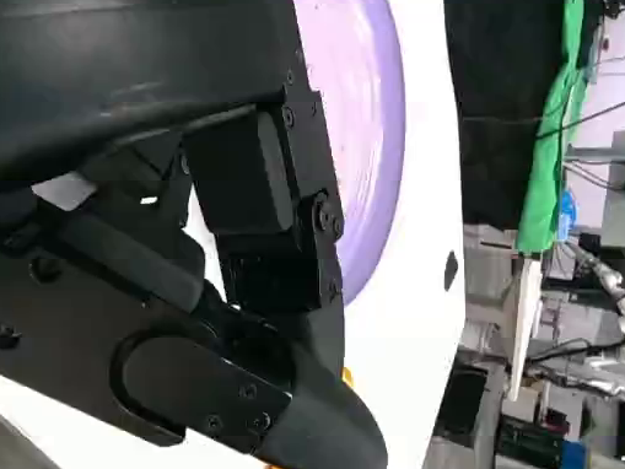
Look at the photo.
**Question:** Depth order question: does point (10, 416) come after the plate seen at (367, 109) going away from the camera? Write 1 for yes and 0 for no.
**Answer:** 0

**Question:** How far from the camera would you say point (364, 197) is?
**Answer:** approx. 34 centimeters

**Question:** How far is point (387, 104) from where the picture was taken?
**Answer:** approx. 34 centimeters

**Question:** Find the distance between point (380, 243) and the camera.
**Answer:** approx. 35 centimeters

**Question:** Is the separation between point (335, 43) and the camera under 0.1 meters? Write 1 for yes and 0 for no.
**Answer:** 0

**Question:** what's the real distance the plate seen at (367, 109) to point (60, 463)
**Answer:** approx. 27 centimeters

